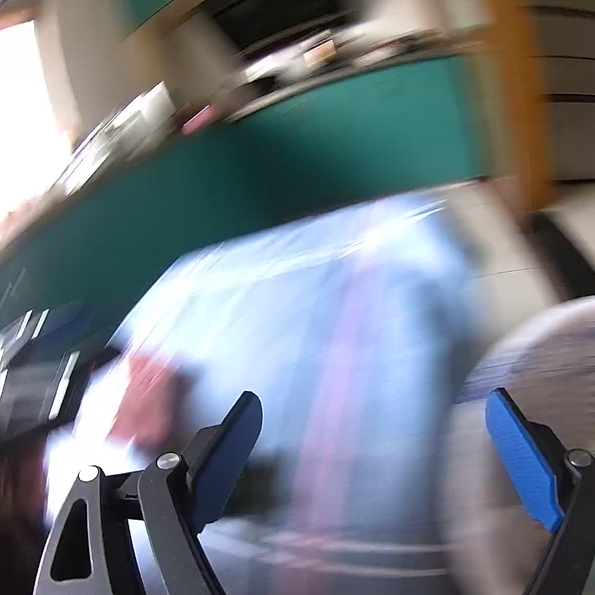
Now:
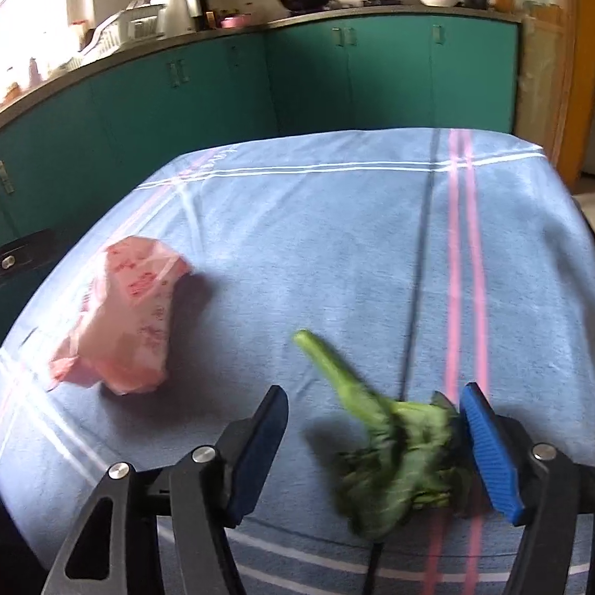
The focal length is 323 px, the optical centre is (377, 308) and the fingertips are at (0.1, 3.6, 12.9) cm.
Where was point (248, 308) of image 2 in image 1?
[214, 387]
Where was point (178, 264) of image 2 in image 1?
[169, 366]
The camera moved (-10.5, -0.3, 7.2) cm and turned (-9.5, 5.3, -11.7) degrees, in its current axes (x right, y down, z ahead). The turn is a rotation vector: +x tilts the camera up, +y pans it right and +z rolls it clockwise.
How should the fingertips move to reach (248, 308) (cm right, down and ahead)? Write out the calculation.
Same point in image 1: (214, 387)
Lens distortion: too large to triangulate
Depth by eye ~ 17.4 cm
Right of the camera ~ -7.4 cm
Down from the camera ~ 0.0 cm
Offset = (right, down, depth) - fingertips = (-7.4, 0.0, 17.4) - (0.1, 3.6, 12.9) = (-7.5, -3.6, 4.5) cm
Between the fingers? no
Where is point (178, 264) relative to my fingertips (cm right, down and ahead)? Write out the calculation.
Same point in image 1: (169, 366)
Lens distortion: too large to triangulate
Depth by eye ~ 18.0 cm
Right of the camera ~ -12.9 cm
Down from the camera ~ -2.8 cm
Offset = (right, down, depth) - fingertips = (-12.9, -2.8, 18.0) - (0.1, 3.6, 12.9) = (-13.0, -6.4, 5.1) cm
Between the fingers? no
